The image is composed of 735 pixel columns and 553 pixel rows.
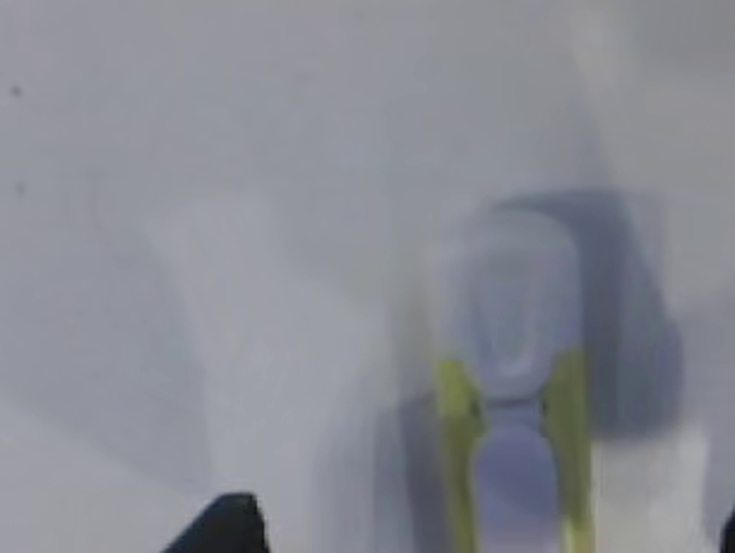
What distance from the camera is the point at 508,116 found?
11.8 cm

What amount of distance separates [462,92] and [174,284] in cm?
3.7

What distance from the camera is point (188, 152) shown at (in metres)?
0.124

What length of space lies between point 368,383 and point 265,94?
33mm

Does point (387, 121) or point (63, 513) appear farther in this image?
point (63, 513)

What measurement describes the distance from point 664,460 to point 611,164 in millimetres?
34

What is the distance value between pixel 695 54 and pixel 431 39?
0.026 metres

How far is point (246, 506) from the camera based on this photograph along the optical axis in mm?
115

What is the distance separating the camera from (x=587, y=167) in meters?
0.118

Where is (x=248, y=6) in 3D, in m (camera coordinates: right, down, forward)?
(-0.012, -0.027, 0.118)

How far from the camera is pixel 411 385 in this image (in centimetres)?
12.9

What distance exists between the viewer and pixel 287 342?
12.9 centimetres

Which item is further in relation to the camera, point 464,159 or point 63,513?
point 63,513

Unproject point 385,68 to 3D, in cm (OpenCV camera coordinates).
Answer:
(0.2, -2.1, 11.8)

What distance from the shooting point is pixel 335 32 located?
0.386 ft

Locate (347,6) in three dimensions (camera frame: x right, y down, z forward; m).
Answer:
(-0.002, -0.027, 0.117)

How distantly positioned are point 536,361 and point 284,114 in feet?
0.117

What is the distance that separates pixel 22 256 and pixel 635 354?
6.6 cm

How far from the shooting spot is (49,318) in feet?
0.435

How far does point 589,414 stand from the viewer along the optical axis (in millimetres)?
127
